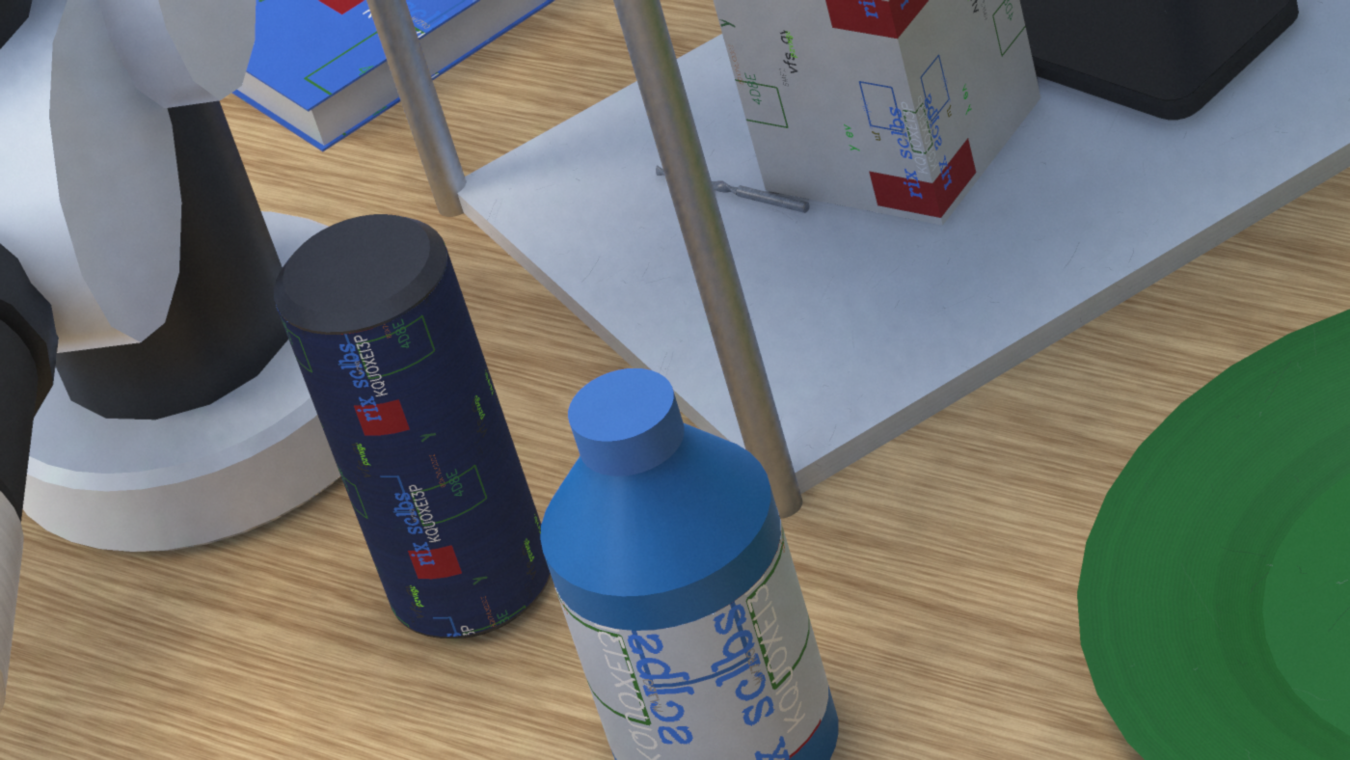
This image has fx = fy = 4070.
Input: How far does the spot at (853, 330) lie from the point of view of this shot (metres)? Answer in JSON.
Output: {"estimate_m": 1.32}
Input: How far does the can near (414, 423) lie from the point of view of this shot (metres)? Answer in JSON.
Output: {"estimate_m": 1.21}
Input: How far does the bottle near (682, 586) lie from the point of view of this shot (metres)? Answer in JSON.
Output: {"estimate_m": 1.12}
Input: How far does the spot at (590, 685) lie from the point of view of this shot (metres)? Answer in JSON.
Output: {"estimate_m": 1.17}
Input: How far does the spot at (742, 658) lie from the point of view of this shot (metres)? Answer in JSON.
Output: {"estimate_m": 1.14}
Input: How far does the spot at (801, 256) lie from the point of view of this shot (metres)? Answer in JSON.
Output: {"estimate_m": 1.36}
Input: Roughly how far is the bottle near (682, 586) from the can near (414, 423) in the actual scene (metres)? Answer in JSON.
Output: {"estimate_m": 0.12}
